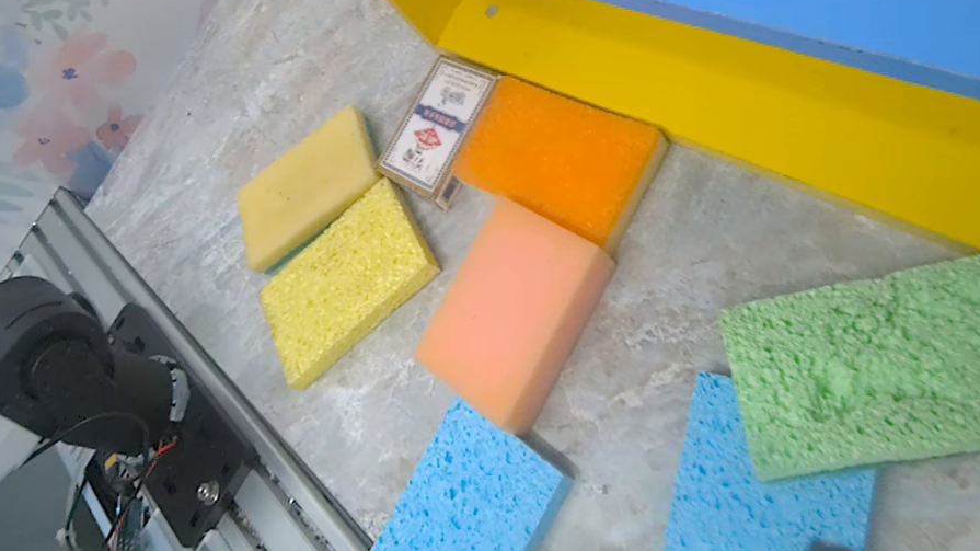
Tip to tip, the pale yellow sponge at pixel (367, 262) measures about 0.12 m.
The orange sponge at pixel (556, 157) is approximately 0.07 m in width.
Given the pale yellow sponge at pixel (367, 262) and the blue sponge at pixel (483, 494), the farther one from the lens is the pale yellow sponge.
Of the green sponge at pixel (899, 367) and the orange sponge at pixel (556, 157), nearest the camera position is the green sponge.
